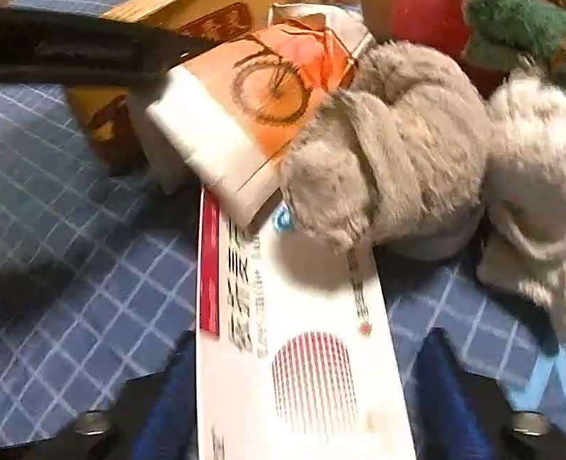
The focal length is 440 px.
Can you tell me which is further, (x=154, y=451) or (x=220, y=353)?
(x=220, y=353)

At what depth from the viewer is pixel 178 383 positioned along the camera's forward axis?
0.327ft

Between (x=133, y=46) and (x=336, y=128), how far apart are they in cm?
6.7

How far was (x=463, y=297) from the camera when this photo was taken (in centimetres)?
14.0

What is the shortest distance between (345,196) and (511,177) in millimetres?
49

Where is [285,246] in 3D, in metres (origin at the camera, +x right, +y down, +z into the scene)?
(0.001, 0.005, 0.143)

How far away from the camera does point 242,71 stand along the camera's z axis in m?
0.138

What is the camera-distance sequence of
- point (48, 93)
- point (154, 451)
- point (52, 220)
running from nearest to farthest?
point (154, 451)
point (52, 220)
point (48, 93)

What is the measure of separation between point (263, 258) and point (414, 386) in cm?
6.3

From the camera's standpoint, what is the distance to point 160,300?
151 millimetres

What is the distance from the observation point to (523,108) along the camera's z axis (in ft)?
0.355

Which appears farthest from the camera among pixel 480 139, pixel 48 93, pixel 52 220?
pixel 48 93

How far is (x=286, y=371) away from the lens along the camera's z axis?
0.122 metres

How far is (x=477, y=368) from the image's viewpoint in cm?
12.5

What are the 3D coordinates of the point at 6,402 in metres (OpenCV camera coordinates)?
(-0.107, 0.065, 0.133)

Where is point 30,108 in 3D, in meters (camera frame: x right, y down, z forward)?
(-0.157, -0.074, 0.229)

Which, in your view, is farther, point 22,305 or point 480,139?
point 22,305

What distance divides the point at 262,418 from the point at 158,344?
48 millimetres

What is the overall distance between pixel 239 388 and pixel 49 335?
8.4cm

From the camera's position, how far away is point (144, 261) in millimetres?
161

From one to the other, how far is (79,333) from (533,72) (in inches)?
7.00

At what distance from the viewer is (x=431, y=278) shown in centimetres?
14.5
